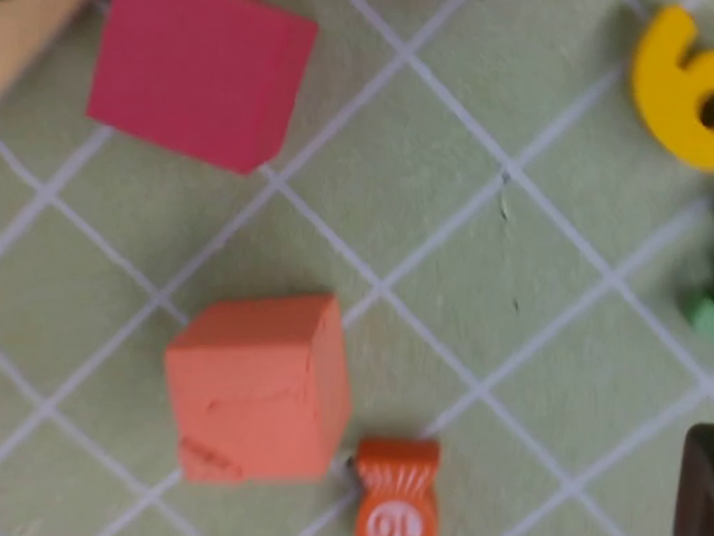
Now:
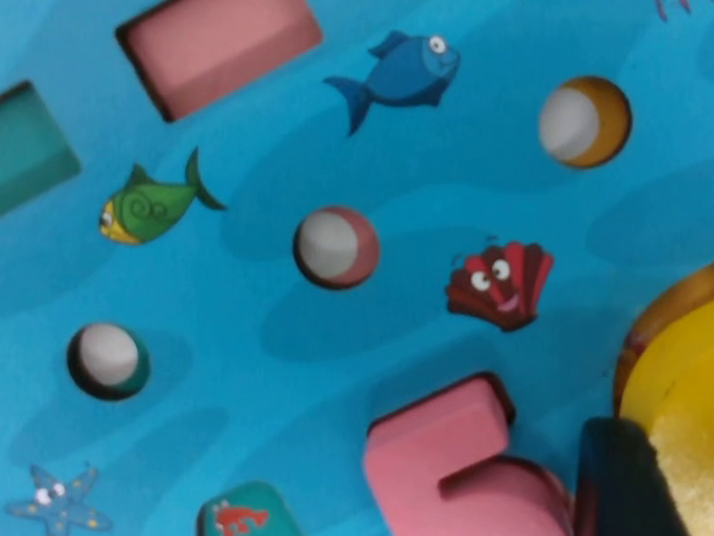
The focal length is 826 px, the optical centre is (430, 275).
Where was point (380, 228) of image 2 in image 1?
out of view
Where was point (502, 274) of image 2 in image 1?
out of view
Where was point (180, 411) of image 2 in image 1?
out of view
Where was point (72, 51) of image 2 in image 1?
out of view
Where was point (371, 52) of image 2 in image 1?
out of view
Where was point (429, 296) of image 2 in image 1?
out of view
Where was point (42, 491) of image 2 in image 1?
out of view
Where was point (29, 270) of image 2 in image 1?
out of view
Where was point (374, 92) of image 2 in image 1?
out of view
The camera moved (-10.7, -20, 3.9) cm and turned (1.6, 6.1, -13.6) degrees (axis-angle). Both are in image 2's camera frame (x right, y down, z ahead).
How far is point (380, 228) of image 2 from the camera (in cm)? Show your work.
Same point in image 1: out of view, so can't triangulate
Estimated depth ≈ 11.4 cm
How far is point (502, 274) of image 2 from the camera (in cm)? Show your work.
Same point in image 1: out of view, so can't triangulate
Estimated depth ≈ 11.5 cm
